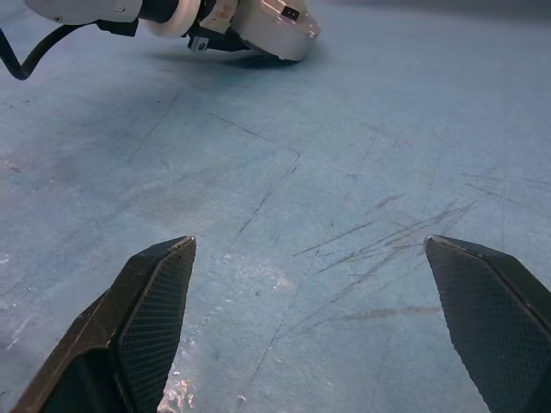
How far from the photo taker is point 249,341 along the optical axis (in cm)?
12.5

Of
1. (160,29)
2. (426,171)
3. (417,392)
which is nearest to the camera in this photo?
(417,392)

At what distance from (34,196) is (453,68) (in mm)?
329

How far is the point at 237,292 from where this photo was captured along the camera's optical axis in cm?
14.0

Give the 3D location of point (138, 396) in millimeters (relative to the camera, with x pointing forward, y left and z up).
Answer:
(66, 26, -37)

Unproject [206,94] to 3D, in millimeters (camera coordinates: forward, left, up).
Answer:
(263, 50, 87)

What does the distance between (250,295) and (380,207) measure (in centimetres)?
8.1

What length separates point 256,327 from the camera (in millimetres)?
129

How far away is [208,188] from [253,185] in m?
0.024

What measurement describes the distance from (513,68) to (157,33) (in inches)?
11.93

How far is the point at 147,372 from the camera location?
0.069 m

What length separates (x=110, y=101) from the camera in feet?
0.848

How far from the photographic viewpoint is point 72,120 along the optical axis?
239 millimetres

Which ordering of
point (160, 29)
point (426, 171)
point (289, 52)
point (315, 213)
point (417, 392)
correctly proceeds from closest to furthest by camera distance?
point (417, 392) < point (315, 213) < point (426, 171) < point (160, 29) < point (289, 52)

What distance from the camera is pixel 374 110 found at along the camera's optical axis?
0.800 feet

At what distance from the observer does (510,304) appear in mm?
67

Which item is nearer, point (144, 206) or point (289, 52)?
point (144, 206)

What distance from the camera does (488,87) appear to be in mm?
269

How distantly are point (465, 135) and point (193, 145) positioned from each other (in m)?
0.176

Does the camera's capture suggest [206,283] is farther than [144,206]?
No

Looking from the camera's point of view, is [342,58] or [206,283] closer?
[206,283]

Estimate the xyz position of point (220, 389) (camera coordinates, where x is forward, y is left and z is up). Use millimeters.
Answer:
(113, 17, -61)

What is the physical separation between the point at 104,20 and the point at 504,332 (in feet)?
0.866
